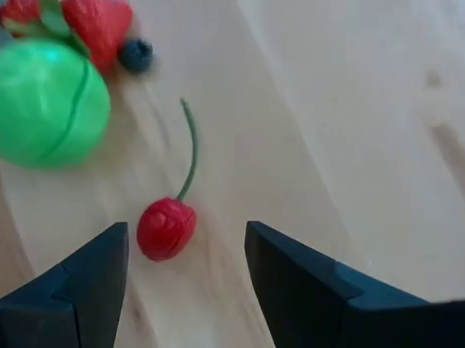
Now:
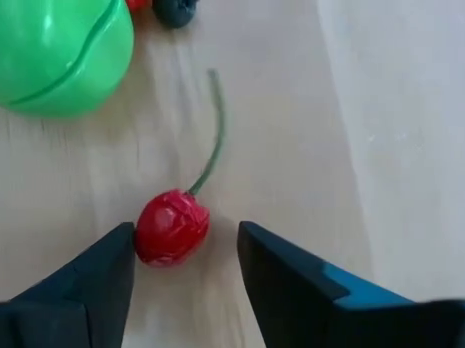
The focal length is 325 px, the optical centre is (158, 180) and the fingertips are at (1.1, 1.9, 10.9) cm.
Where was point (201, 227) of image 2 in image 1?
[186, 224]
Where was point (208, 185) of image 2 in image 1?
[194, 190]
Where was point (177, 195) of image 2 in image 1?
[165, 202]
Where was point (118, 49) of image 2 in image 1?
[98, 106]
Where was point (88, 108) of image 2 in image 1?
[86, 153]
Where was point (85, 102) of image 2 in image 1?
[82, 149]
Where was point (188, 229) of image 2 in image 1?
[175, 227]
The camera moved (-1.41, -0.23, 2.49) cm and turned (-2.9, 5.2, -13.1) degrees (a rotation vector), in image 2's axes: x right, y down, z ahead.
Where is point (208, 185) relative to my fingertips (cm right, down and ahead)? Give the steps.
In image 1: (194, 190)
Lens distortion: small
With the camera's turn undone = (194, 190) rotated by (2.9, -5.2, 13.1) degrees = (163, 178)
Disparity in x = 163 − 208 = -45 px
Pixels from centre = 163 − 158 = 5 px
Depth = (focal length × move right − pixels from centre × move ahead) / disparity = (325 × (-1.41) − 5 × 2.49) / (-45) = (-458.25 − 12.45) / (-45) = -470.7 / (-45) = 10.5 cm
Right of the camera = (x − centre x) × depth / focal length = (208 − 158) × 10.5 / 325 = 1.6 cm
Down from the camera = (y − centre y) × depth / focal length = (185 − 180) × 10.5 / 325 = 0.2 cm
Offset = (right, down, depth) − fingertips = (1.6, 0.2, 10.5) − (1.1, 1.9, 10.9) = (0.5, -1.7, -0.4) cm
Would the fingertips close on that exact spot? maybe
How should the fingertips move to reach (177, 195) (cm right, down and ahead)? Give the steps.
In image 1: (165, 202)
Lens distortion: small
With the camera's turn undone = (165, 202) rotated by (2.9, -5.2, 13.1) degrees = (132, 183)
Disparity in x = 132 − 177 = -45 px
Pixels from centre = 132 − 158 = -26 px
Depth = (focal length × move right − pixels from centre × move ahead) / disparity = (325 × (-1.41) − (-26) × 2.49) / (-45) = (-458.25 − (-64.74)) / (-45) = -393.51 / (-45) = 8.7 cm
Right of the camera = (x − centre x) × depth / focal length = (177 − 158) × 8.7 / 325 = 0.5 cm
Down from the camera = (y − centre y) × depth / focal length = (195 − 180) × 8.7 / 325 = 0.4 cm
Offset = (right, down, depth) − fingertips = (0.5, 0.4, 8.7) − (1.1, 1.9, 10.9) = (-0.6, -1.5, -2.2) cm
Would the fingertips close on that exact spot? no
